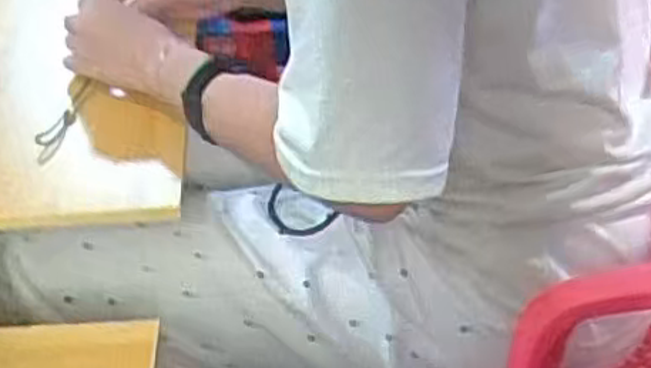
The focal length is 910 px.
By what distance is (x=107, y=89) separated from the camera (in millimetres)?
803

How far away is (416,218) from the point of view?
0.69 meters

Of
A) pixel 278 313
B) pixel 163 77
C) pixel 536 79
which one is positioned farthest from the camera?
pixel 163 77

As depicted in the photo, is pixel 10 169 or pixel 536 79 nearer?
pixel 536 79

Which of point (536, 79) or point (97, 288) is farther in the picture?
point (97, 288)

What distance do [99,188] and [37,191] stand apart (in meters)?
0.05

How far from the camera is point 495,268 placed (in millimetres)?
672

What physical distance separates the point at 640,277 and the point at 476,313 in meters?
0.12

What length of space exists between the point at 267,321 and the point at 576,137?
0.27 metres

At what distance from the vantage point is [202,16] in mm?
990

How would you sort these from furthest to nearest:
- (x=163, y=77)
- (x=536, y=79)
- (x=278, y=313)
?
(x=163, y=77) > (x=278, y=313) > (x=536, y=79)

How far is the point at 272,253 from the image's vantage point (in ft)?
2.30

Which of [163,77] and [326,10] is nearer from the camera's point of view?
[326,10]

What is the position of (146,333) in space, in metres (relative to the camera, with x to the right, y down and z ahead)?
(-0.117, 0.097, 0.593)

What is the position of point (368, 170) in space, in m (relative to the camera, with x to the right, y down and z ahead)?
(0.027, -0.009, 0.577)

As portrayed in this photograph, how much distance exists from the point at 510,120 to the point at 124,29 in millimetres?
340

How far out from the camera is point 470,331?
0.68 meters

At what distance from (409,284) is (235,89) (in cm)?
19.8

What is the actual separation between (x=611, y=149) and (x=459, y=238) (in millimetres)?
130

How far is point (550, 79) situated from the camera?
0.63 metres

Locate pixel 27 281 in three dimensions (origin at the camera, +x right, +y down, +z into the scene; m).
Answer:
(-0.234, 0.077, 0.714)

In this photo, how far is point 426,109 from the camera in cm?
89.7

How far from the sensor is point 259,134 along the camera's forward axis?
72.9cm
